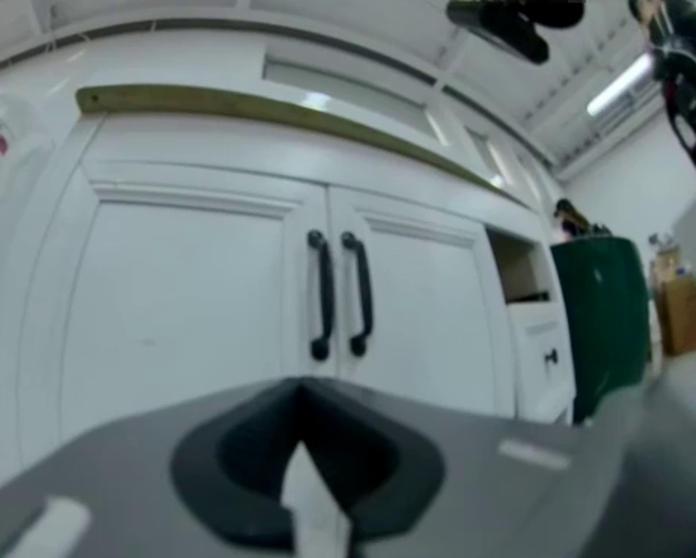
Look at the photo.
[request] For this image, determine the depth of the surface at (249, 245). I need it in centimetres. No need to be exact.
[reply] 19
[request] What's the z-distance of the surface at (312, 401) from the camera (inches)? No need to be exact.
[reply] 4
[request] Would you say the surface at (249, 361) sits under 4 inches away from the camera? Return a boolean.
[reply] false
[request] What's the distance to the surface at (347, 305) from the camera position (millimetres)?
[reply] 217
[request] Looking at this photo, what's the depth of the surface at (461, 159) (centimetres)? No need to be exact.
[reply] 39
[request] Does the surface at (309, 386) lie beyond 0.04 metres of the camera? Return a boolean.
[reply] true
